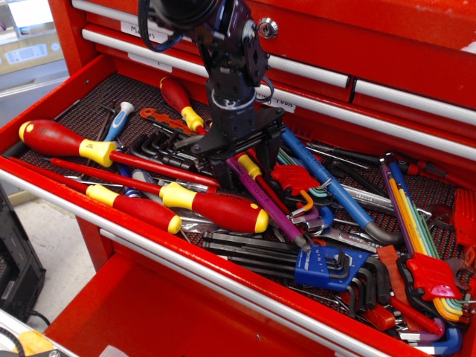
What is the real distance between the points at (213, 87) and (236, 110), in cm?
3.8
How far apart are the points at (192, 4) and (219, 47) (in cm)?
8.4
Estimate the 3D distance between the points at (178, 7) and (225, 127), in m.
0.164
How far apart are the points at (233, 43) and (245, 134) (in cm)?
11.9
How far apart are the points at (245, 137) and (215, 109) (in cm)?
3.9
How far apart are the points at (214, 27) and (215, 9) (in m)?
0.032
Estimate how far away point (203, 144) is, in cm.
42.6
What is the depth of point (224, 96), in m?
0.393
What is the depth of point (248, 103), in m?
0.390
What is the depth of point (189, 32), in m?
0.317
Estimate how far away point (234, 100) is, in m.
0.393
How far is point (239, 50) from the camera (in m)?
0.338
